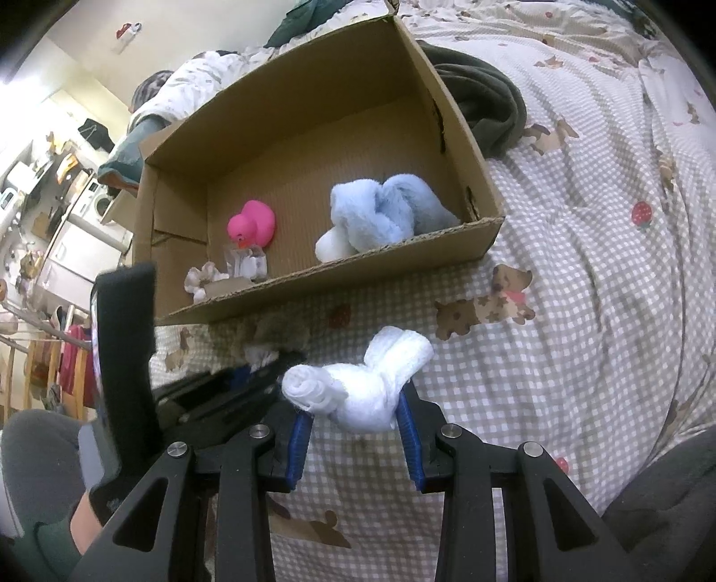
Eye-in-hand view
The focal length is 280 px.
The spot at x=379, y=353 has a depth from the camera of 11.9 cm.
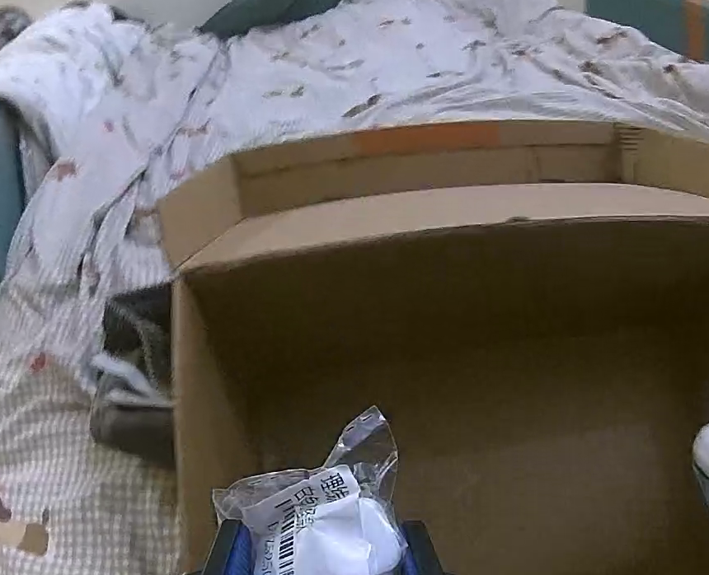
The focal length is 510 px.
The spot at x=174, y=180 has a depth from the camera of 62.3 cm.
